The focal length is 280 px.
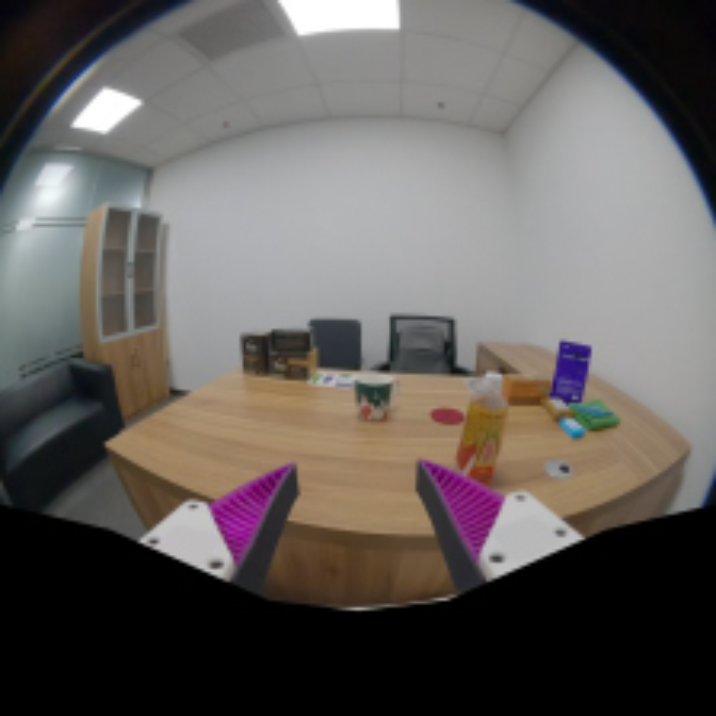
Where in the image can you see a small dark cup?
(372,397)

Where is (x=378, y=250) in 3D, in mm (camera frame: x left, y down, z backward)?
(-141, -782, -1969)

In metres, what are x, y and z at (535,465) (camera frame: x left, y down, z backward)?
(-0.344, 0.213, -0.435)

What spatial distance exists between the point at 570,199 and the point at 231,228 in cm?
250.5

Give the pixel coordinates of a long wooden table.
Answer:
(321, 433)

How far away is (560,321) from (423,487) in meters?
1.70

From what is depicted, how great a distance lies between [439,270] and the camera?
1.96 m

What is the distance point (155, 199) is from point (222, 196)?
3.344 feet

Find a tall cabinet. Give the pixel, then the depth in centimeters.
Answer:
[129,305], 170.7 centimeters

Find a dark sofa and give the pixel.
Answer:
(49,433)

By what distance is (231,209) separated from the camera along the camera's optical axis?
77.72 inches

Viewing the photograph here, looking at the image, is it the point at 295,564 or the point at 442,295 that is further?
the point at 442,295

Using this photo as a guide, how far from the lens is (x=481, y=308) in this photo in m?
1.99

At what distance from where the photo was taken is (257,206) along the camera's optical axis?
1953 millimetres

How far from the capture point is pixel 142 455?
1.326 ft

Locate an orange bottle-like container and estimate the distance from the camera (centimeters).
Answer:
(481, 423), 40.2 centimeters

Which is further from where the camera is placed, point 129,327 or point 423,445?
point 129,327

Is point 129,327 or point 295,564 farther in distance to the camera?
point 129,327

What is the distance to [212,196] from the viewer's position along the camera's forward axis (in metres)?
1.95

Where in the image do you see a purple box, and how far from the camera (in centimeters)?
(573, 369), 67.8 centimeters

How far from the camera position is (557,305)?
1370 mm

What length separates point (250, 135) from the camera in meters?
1.79

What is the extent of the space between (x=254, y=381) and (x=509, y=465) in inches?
31.25
